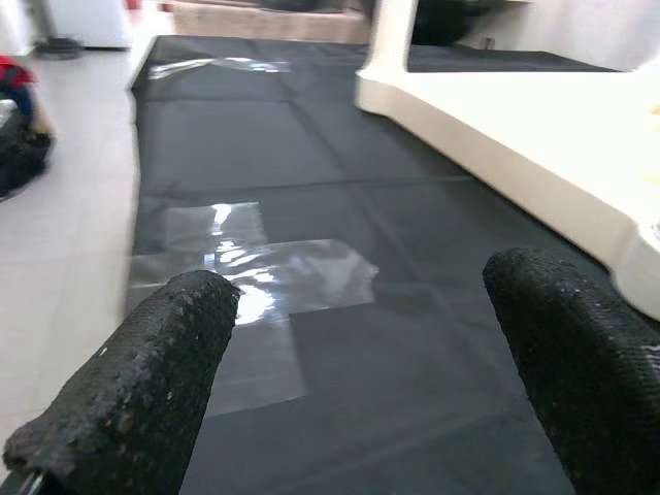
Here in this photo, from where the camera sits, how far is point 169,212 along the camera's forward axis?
10.43 inches

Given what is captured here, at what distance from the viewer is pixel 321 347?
18.6cm

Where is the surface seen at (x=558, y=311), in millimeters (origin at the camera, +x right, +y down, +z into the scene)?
(39, 11, 75)

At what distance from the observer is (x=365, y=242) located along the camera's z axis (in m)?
0.26

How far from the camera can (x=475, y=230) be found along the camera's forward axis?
27.8cm

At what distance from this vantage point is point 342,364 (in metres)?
0.18

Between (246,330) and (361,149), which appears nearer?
(246,330)

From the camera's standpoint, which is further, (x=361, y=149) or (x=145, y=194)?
(x=361, y=149)

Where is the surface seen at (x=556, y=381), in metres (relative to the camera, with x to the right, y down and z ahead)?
(0.038, 0.023, 0.074)

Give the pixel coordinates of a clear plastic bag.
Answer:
[278,279]

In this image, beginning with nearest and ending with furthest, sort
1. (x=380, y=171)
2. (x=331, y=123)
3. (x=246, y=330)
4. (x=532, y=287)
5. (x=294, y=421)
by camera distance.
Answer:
(x=532, y=287) < (x=294, y=421) < (x=246, y=330) < (x=380, y=171) < (x=331, y=123)

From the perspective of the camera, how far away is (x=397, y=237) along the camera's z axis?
0.26 metres

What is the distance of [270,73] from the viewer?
547 millimetres

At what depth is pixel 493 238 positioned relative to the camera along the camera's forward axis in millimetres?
271

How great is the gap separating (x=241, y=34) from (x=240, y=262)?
1.15 meters

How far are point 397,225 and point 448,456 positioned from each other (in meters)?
0.15

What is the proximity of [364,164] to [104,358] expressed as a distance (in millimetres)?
303

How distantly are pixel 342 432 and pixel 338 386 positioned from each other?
0.02m
